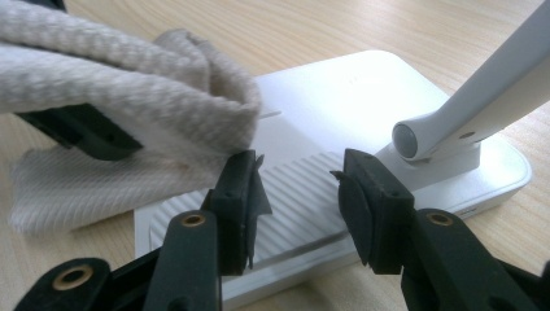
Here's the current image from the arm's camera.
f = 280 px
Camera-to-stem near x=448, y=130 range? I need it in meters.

About 0.083 metres

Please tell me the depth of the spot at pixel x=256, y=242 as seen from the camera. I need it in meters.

About 0.105 metres

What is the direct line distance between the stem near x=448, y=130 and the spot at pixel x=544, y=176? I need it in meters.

About 0.104 metres

